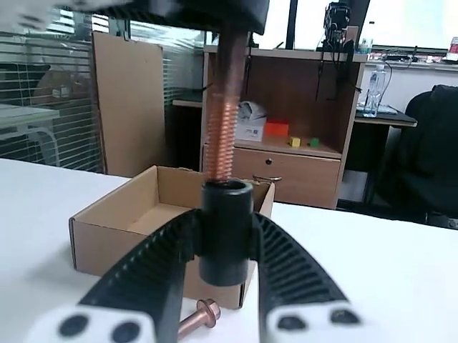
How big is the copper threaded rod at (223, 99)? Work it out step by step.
True size ≈ 5.3 cm
Endpoints: (213, 180), (232, 30)
Apparent size = √((232 - 213)² + (180 - 30)²) = 151 px
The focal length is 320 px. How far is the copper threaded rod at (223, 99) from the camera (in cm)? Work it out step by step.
Distance from the camera = focal length · true size / apparent size = 320 · 5.3 / 151 = 11.2 cm
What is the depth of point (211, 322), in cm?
23.4
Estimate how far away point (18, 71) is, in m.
0.938
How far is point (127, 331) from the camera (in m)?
0.072
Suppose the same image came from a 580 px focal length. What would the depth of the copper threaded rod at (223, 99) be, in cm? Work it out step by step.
Distance from the camera = focal length · true size / apparent size = 580 · 5.3 / 151 = 20.4 cm
